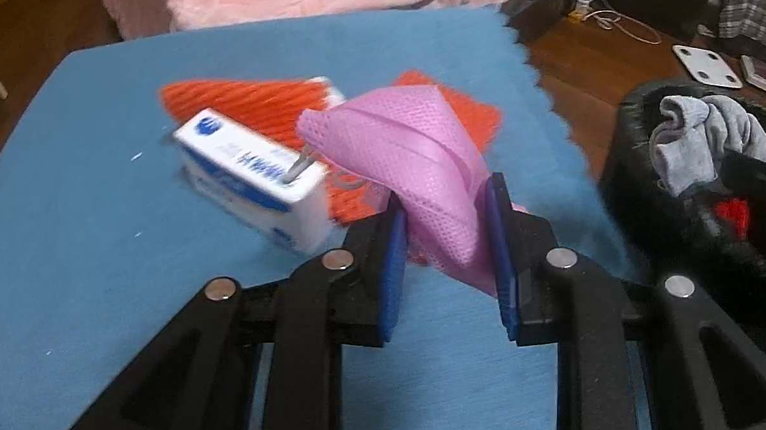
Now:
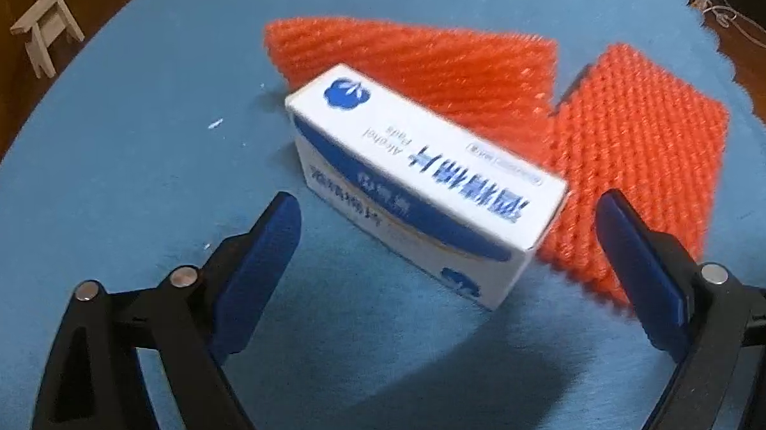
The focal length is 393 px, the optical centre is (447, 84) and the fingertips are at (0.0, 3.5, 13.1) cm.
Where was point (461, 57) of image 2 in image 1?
[272, 98]
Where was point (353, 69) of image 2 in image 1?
[214, 111]
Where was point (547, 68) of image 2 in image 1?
[323, 100]
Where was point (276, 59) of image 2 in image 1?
[170, 109]
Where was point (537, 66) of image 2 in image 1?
[315, 99]
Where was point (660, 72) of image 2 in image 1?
[439, 88]
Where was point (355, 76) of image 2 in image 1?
[214, 115]
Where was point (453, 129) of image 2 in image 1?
[267, 142]
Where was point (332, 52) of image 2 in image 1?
[202, 102]
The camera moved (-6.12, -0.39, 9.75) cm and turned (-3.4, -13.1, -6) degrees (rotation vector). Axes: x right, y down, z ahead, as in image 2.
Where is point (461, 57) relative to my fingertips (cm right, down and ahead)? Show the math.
Same point in image 1: (272, 98)
Lens distortion: too large to triangulate
Estimated depth ≈ 15.1 cm
Right of the camera = (x - centre x) · depth / focal length = (461 - 447) · 15.1 / 393 = 0.5 cm
Down from the camera = (y - centre y) · depth / focal length = (57 - 84) · 15.1 / 393 = -1.0 cm
From the fingertips = (right, down, depth) - fingertips = (0.5, -1.0, 15.1) - (0.0, 3.5, 13.1) = (0.5, -4.5, 2.0) cm
Between the fingers? no
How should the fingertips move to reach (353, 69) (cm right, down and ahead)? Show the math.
Same point in image 1: (214, 111)
Lens distortion: too large to triangulate
Estimated depth ≈ 15.8 cm
Right of the camera = (x - centre x) · depth / focal length = (353 - 447) · 15.8 / 393 = -3.8 cm
Down from the camera = (y - centre y) · depth / focal length = (69 - 84) · 15.8 / 393 = -0.6 cm
From the fingertips = (right, down, depth) - fingertips = (-3.8, -0.6, 15.8) - (0.0, 3.5, 13.1) = (-3.8, -4.1, 2.7) cm
Between the fingers? no
